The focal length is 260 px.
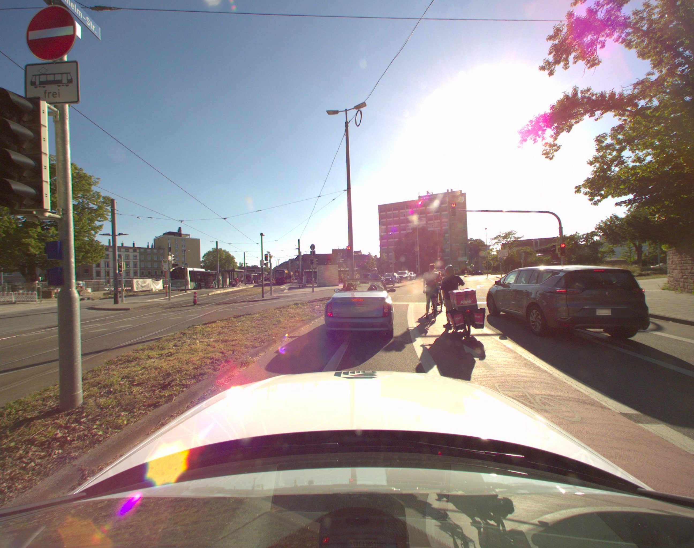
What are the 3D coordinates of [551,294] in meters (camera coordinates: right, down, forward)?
(4.36, 0.47, 5.68)

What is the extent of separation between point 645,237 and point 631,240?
540mm

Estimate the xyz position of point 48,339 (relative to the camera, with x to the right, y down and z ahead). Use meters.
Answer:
(-8.70, 1.89, 7.44)

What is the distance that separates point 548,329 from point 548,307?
0.56m

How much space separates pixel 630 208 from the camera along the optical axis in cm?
1363

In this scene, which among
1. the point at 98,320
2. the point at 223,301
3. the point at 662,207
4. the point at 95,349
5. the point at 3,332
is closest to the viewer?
the point at 95,349

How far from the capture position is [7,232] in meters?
34.3

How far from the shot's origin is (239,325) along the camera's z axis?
7350mm

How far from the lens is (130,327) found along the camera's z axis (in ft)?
29.6

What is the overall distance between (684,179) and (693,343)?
13068 millimetres

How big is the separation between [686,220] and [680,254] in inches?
79.4

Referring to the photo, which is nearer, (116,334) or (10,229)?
(116,334)

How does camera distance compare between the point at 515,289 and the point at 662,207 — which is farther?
the point at 662,207

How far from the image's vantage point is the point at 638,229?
13718 millimetres

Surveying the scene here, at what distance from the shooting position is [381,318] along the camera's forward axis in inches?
228

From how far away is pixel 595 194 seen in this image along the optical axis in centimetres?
1132

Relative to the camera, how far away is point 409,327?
7.23m

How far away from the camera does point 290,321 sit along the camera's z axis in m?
7.83

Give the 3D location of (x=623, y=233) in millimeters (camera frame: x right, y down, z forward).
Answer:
(15107, -2112, 14417)

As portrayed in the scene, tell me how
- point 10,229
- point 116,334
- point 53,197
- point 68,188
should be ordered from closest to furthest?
point 53,197, point 68,188, point 116,334, point 10,229

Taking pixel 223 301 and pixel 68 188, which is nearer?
pixel 68 188

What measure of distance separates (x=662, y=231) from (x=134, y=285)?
4840cm

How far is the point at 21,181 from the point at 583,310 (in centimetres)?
883
